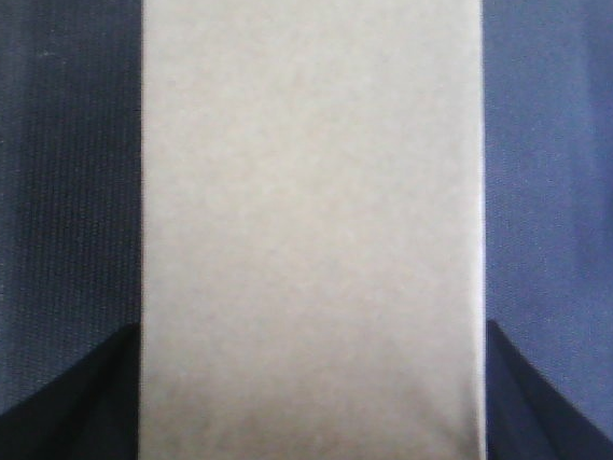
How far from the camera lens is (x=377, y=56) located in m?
0.080

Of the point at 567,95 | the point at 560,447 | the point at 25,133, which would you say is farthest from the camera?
the point at 567,95

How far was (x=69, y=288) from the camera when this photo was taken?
0.182 m

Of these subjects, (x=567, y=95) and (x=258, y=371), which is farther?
(x=567, y=95)

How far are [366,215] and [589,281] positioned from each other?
0.275 meters

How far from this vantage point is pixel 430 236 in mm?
79

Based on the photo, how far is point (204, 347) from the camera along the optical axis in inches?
3.12

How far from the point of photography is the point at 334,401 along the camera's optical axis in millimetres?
78

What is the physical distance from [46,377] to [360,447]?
13.8 centimetres

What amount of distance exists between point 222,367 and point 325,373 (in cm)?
1.5

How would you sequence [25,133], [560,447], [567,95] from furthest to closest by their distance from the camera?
[567,95], [25,133], [560,447]

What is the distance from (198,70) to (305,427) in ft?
0.180

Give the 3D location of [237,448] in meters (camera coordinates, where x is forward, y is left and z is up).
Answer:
(0.077, 0.010, -0.031)

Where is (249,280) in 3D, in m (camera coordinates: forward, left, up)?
(0.075, 0.008, -0.007)

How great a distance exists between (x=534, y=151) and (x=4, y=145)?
0.255 metres

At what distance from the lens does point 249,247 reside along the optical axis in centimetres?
7.5

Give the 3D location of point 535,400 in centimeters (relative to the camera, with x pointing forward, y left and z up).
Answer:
(7.9, -3.3, -2.5)

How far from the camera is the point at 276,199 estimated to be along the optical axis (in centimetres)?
7.4

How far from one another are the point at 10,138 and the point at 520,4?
269mm

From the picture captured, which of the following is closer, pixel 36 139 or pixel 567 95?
pixel 36 139

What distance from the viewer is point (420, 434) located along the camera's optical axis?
7.6cm

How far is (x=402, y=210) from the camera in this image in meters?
0.079

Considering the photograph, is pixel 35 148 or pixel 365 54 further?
pixel 35 148
